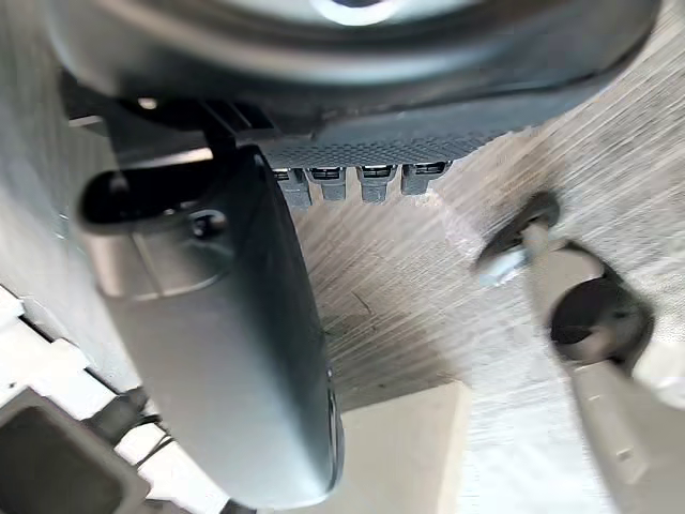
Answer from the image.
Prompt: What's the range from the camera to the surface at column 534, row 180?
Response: 58.1 cm

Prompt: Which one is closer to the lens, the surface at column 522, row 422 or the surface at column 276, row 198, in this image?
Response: The surface at column 276, row 198

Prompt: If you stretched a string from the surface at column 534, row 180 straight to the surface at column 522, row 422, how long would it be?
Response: 75.9 cm

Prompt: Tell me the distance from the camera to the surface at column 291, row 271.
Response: 6.2 cm

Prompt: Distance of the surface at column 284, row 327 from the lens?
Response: 5.9 cm

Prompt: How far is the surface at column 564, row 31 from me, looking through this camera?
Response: 4.5 cm

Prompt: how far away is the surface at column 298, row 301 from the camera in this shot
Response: 6.4 cm

